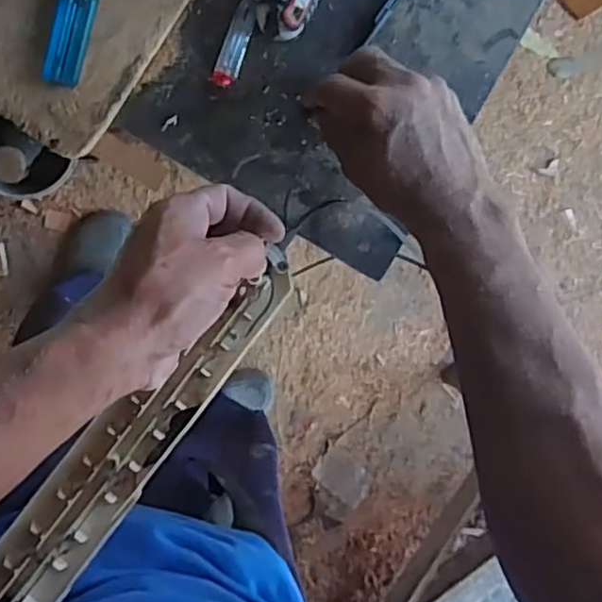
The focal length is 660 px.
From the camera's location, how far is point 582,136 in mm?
1453

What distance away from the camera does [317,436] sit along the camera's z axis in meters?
1.443

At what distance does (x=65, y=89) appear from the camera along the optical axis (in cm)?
39.8

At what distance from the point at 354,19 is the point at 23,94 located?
0.232 metres

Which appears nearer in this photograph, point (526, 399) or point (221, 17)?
point (526, 399)

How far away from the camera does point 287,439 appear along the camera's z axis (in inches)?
56.29

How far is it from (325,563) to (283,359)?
42.1 centimetres

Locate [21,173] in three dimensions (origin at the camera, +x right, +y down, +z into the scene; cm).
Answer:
(-40.3, -18.3, 89.8)

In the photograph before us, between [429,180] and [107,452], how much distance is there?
233 mm

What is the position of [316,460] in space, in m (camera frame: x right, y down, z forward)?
(0.027, 0.321, 1.450)

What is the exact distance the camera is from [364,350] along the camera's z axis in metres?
1.442

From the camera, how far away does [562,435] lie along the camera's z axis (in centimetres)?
34.4

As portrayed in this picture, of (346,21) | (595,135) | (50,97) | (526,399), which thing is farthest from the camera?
(595,135)

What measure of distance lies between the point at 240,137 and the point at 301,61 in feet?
0.224

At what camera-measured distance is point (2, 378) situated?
0.931 feet

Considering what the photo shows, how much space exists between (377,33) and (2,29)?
0.833ft

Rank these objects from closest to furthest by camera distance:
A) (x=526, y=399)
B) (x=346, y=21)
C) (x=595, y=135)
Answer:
1. (x=526, y=399)
2. (x=346, y=21)
3. (x=595, y=135)

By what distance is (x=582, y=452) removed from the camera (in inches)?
13.34

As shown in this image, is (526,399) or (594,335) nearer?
(526,399)

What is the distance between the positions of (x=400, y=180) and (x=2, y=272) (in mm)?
1064

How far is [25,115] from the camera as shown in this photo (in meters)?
0.399

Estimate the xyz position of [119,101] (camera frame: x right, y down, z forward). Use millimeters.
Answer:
(-122, -133, 415)

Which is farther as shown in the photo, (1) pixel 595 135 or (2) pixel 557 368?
(1) pixel 595 135
